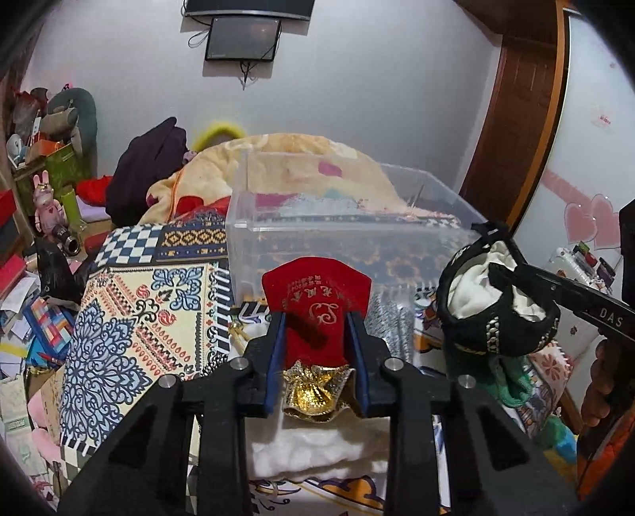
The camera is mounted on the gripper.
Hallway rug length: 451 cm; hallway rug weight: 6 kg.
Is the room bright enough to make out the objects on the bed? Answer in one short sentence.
Yes, the room is lit well enough to make out the objects on the bed.
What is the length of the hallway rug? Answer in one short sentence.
The hallway rug is 451 cm long.
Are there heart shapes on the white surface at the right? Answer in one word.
Yes
Depth reading at the patterned bedspread located at (131, 318)? Tell me briefly.
Roughly 5.9 inches from the viewpoint.
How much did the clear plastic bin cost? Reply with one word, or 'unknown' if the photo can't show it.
Unknown
